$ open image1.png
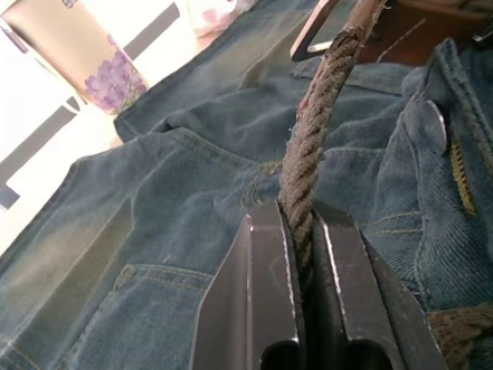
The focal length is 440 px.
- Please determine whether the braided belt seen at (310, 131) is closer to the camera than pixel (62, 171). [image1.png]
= yes
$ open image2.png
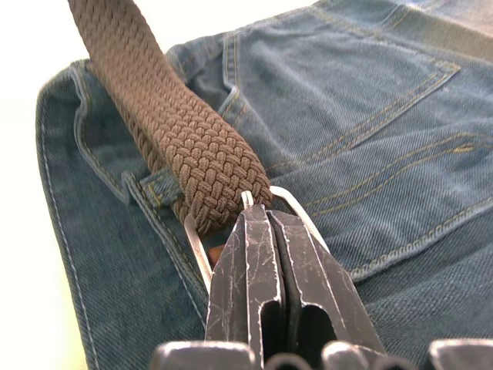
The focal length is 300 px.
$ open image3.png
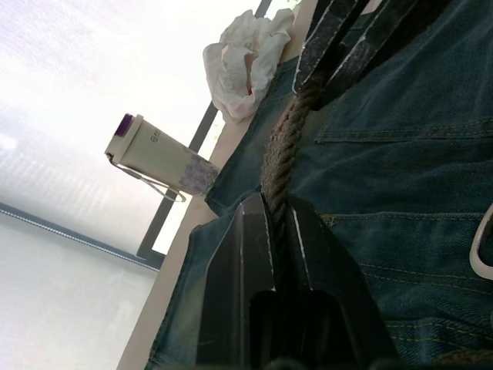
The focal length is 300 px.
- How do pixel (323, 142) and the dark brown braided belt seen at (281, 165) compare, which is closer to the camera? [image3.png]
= dark brown braided belt seen at (281, 165)
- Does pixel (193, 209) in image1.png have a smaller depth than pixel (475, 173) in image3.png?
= no
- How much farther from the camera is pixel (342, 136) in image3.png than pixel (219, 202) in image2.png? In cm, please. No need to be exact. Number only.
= 17
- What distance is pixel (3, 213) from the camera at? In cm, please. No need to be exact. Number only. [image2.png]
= 15
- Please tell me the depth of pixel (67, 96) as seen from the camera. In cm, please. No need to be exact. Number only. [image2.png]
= 15
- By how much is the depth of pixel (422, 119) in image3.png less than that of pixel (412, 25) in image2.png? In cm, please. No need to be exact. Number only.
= 4
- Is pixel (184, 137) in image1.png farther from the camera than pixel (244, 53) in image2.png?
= yes
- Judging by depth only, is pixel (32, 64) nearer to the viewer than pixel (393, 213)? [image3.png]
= no
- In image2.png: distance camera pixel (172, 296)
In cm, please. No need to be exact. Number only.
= 11
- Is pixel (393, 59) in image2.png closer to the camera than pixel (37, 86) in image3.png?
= yes
